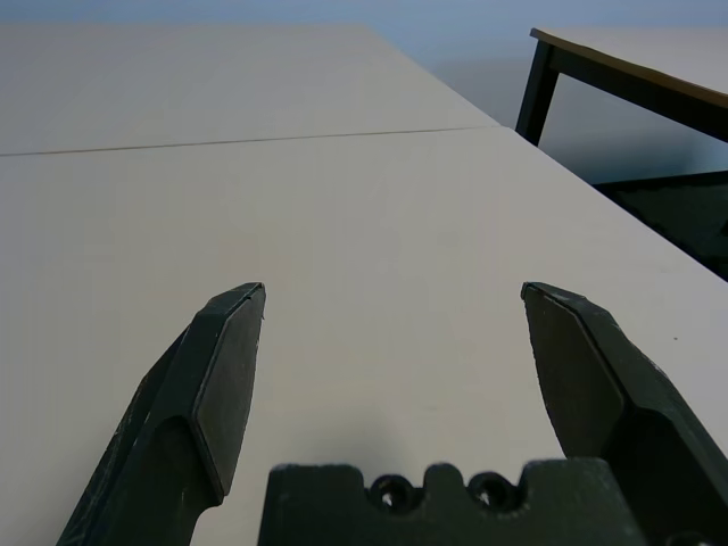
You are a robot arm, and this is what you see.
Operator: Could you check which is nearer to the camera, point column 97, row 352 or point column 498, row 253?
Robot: point column 97, row 352
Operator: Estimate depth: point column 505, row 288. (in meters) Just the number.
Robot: 0.27
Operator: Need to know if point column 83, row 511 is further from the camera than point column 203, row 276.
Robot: No.
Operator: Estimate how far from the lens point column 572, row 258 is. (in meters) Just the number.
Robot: 0.29
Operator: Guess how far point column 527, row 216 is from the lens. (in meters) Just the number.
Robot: 0.34
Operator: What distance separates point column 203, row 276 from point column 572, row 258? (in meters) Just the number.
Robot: 0.23
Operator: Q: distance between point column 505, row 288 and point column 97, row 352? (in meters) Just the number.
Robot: 0.22
